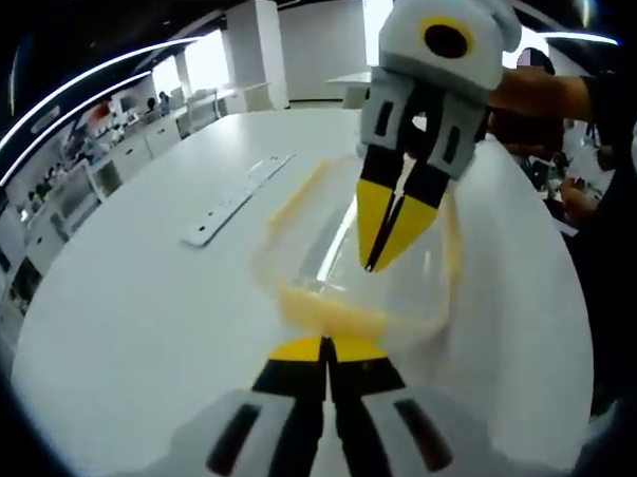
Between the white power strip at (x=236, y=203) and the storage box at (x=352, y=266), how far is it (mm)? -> around 217 millimeters
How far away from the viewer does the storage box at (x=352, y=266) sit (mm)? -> around 235 millimeters
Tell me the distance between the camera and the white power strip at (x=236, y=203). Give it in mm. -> around 340 millimeters
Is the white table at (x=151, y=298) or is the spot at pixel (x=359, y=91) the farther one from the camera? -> the spot at pixel (x=359, y=91)
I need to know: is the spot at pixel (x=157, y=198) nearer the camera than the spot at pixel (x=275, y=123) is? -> yes
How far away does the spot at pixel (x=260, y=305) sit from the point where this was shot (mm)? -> around 210 millimeters
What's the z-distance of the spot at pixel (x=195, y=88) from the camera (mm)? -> around 4221 millimeters
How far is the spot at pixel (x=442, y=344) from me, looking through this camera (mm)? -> around 160 millimeters
